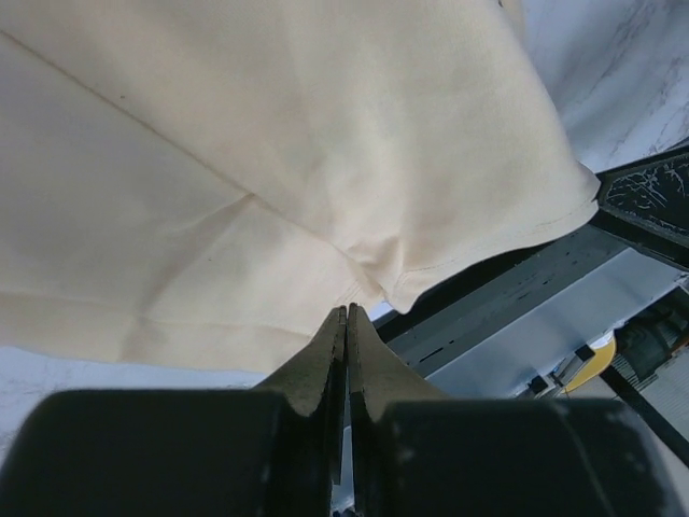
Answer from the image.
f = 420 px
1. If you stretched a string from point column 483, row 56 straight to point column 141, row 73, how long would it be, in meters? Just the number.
0.083
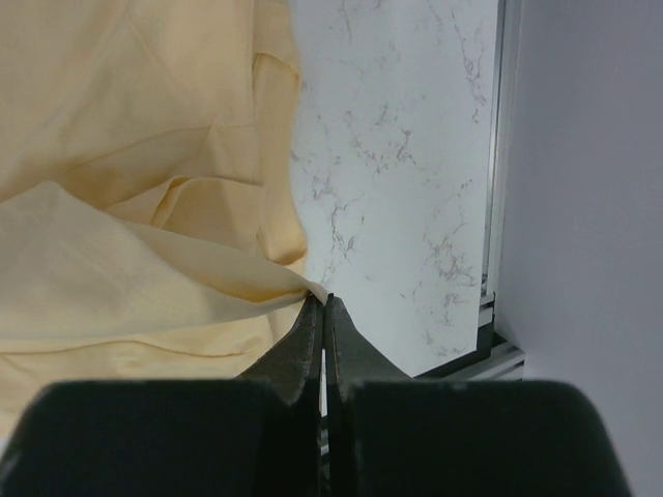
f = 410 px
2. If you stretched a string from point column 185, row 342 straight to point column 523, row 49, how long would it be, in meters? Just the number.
0.392
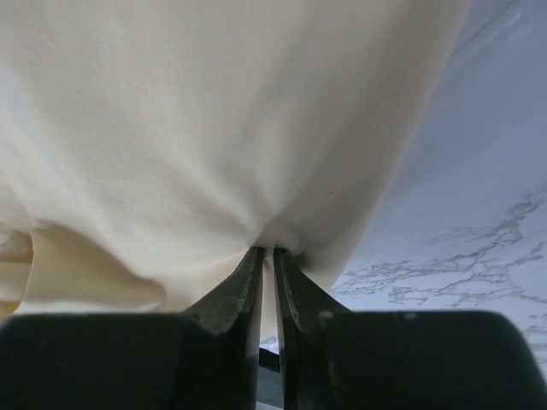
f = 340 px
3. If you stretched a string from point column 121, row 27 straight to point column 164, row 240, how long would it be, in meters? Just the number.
0.090
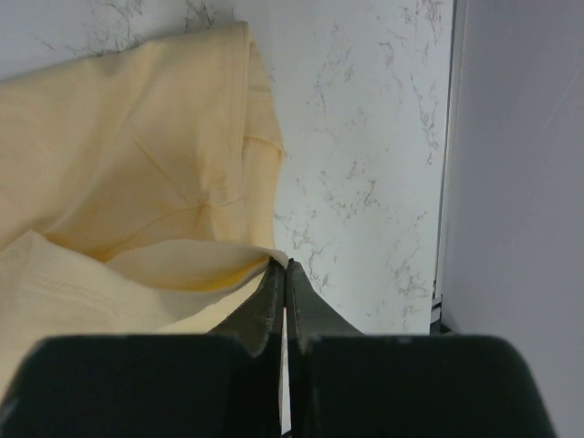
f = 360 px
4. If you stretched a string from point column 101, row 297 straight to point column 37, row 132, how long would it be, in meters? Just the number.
0.096
